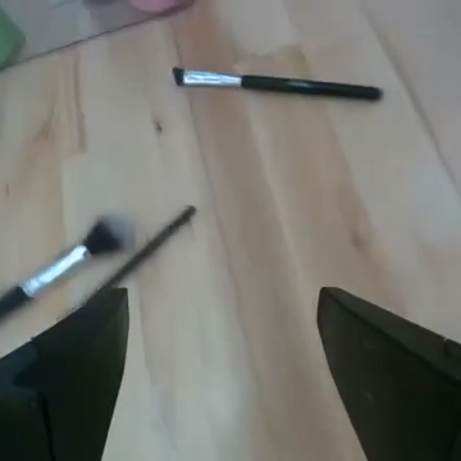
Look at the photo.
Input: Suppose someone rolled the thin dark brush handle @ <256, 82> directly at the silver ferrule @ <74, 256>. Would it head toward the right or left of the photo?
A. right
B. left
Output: B.
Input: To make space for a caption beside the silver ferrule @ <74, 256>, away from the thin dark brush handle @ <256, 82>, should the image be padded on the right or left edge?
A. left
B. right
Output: A.
